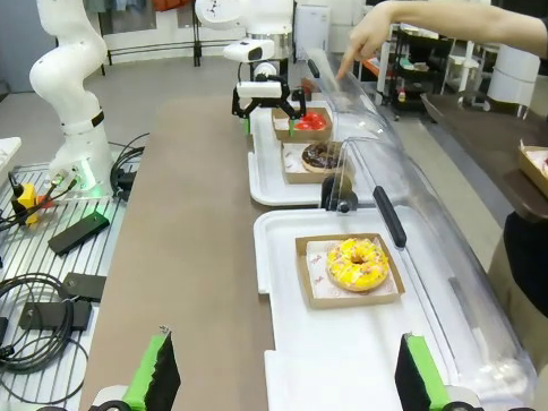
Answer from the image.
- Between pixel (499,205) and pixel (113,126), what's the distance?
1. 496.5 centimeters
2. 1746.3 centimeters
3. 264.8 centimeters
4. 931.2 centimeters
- 3.
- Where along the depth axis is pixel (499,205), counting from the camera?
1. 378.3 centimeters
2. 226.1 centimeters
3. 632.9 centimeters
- 2.
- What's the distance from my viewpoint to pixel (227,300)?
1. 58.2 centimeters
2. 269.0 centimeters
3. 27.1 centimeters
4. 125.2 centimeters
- 1.
